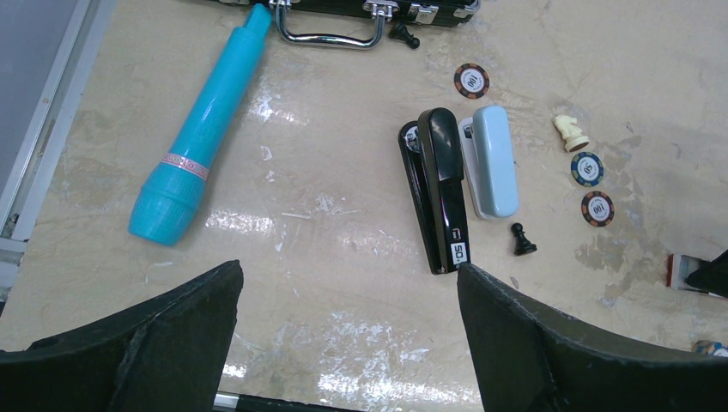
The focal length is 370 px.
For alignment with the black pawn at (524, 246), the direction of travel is right.
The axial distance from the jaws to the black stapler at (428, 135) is 0.17 metres.
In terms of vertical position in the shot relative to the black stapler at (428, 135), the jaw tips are further down.
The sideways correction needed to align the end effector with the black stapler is 0.06 metres to the right.
